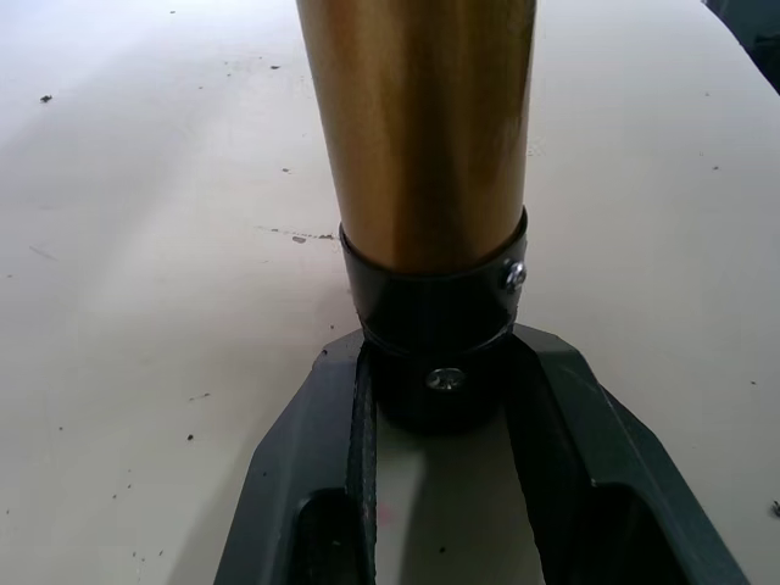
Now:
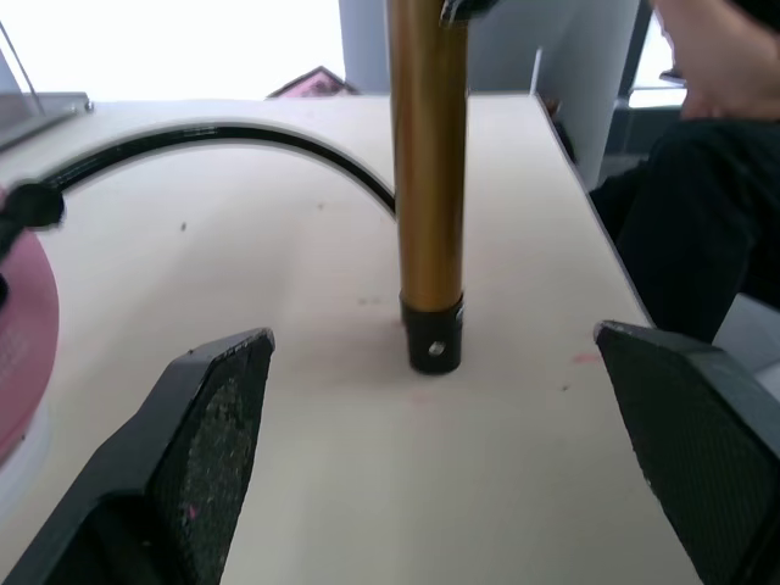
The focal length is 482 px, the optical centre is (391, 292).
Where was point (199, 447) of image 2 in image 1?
on the gripper
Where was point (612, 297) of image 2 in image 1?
out of view
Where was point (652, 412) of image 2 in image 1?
on the gripper
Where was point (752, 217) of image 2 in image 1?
out of view
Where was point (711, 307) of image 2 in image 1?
out of view
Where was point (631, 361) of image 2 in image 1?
on the gripper
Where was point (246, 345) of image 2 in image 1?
on the gripper
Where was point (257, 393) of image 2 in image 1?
on the gripper
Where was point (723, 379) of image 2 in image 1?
on the gripper
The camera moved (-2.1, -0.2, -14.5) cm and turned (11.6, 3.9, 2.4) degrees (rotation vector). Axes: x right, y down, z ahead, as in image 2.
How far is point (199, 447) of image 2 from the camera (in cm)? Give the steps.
Match in image 1: it moves with the camera, so can't triangulate
Estimated depth ≈ 6.4 cm
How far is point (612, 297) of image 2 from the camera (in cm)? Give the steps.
Match in image 1: out of view, so can't triangulate
Estimated depth ≈ 29.1 cm
